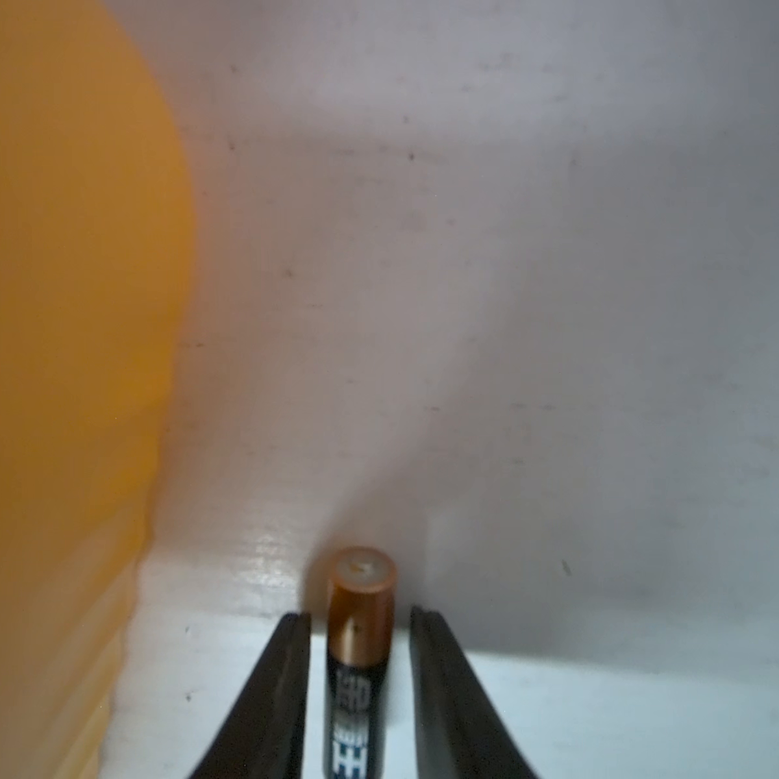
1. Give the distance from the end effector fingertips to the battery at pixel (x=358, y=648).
1.2 centimeters.
